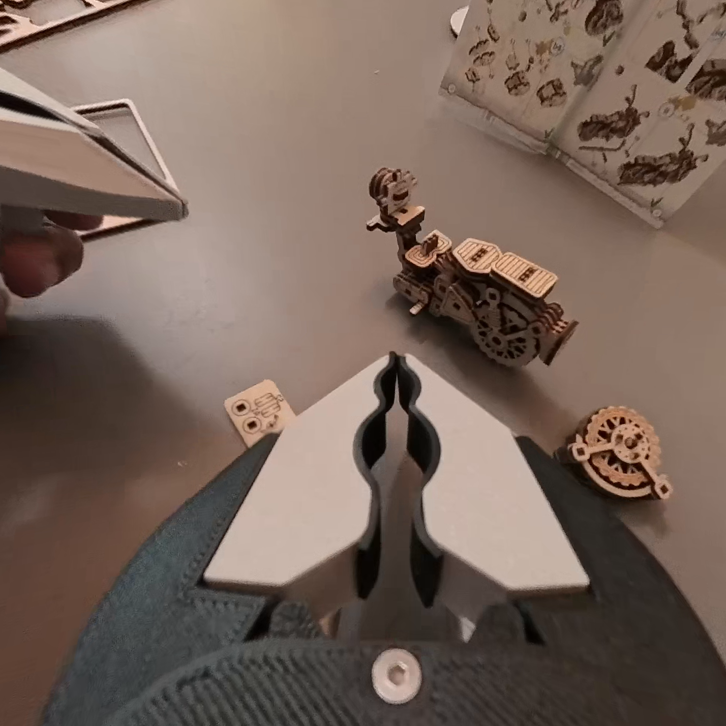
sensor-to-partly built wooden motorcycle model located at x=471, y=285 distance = 6.8 inches
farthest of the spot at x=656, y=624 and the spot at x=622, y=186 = the spot at x=622, y=186
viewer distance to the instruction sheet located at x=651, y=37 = 8.7 inches
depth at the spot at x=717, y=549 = 6.0 inches
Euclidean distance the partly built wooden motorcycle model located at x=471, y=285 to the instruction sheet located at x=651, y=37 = 7.3 inches
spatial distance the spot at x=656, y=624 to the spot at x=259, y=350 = 6.6 inches
